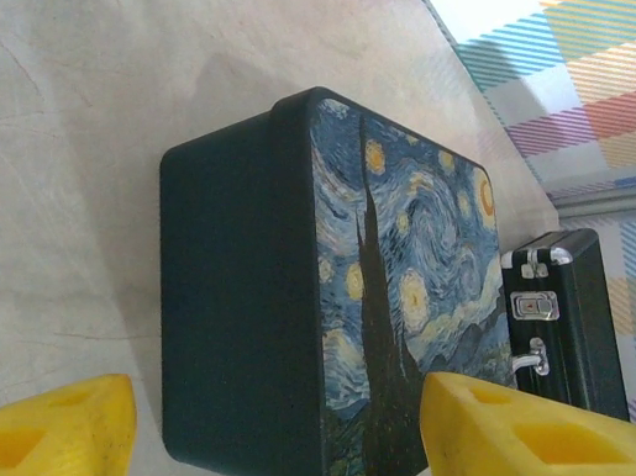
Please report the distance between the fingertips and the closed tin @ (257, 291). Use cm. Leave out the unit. 5.7
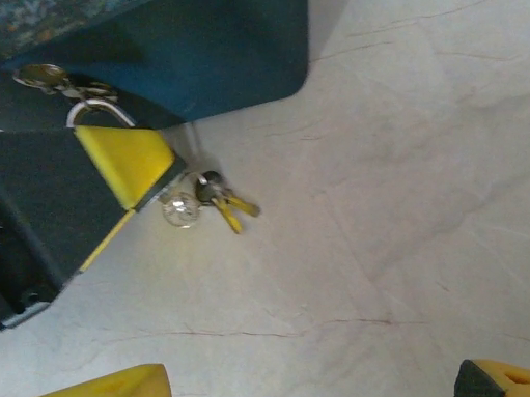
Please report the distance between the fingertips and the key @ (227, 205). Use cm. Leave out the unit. 11.6
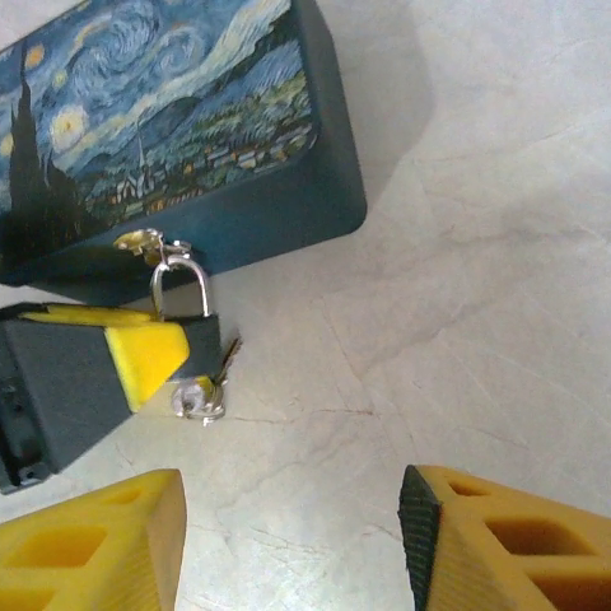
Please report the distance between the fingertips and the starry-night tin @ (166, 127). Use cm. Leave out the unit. 15.8
